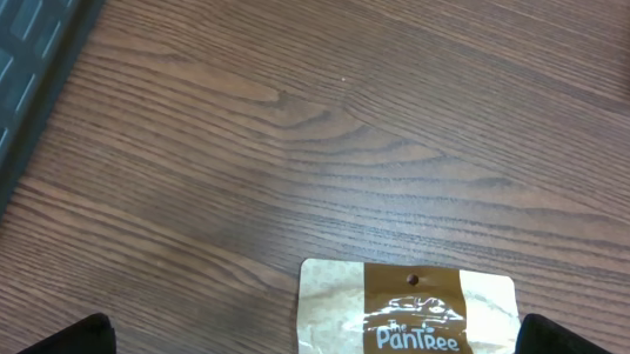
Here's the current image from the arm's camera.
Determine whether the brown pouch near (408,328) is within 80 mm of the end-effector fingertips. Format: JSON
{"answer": false}

